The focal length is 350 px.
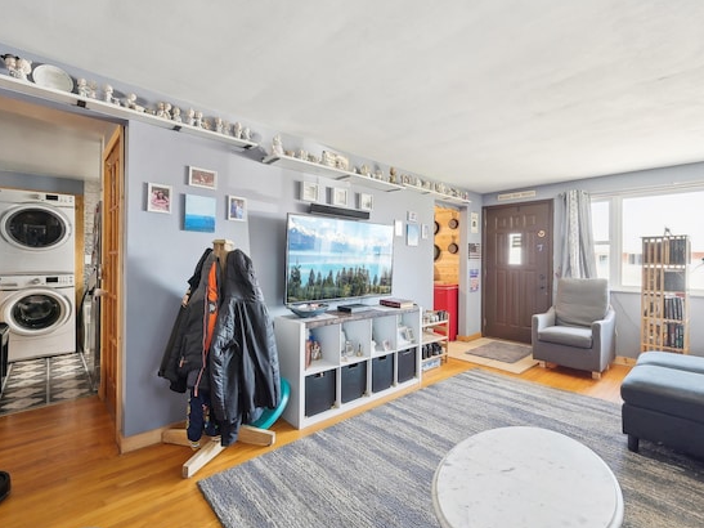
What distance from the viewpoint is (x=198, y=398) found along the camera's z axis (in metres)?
1.99

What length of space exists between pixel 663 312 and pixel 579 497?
146 inches

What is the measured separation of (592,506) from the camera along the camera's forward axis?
3.54 feet

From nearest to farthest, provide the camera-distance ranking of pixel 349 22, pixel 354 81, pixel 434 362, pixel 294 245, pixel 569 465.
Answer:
pixel 569 465 < pixel 349 22 < pixel 354 81 < pixel 294 245 < pixel 434 362

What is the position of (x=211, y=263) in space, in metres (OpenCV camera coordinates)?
(-0.84, -0.01, 2.13)

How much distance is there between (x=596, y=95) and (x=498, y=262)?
3374 mm

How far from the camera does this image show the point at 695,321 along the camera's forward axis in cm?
370

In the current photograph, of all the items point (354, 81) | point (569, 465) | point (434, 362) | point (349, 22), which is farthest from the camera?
point (434, 362)

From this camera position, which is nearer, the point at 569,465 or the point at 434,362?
the point at 569,465

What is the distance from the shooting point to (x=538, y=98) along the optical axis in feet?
7.48

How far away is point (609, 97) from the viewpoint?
2227 millimetres

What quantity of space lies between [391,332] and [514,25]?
8.06ft

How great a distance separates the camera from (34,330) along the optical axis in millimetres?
4159

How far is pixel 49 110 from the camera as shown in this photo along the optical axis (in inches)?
81.4

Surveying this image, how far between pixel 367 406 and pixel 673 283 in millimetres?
3566

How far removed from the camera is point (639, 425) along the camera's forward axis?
2106mm

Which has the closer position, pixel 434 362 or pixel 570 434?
pixel 570 434

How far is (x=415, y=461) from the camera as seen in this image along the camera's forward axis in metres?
2.07

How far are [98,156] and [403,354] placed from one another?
382cm

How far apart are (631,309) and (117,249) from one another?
539cm

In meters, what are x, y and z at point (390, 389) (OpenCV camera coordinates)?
(0.36, 1.16, 3.20)

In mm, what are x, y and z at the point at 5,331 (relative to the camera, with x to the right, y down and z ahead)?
(-2875, 561, 3011)

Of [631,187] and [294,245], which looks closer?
[294,245]
